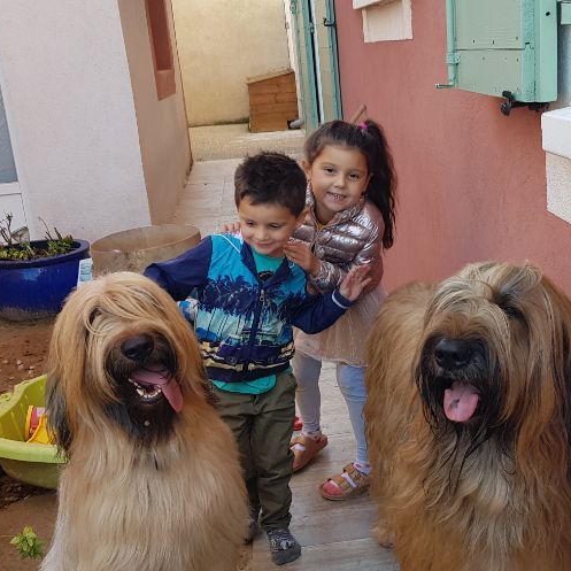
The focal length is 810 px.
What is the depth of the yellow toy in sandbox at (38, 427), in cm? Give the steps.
Edge pixels: (39, 406), (39, 444)
Actual size ≈ 18.8 cm
Apparent size = 444 − 406 = 38 px
Depth = focal length × actual size ÷ apparent size = 810 × 18.8 ÷ 38 = 400.7 cm
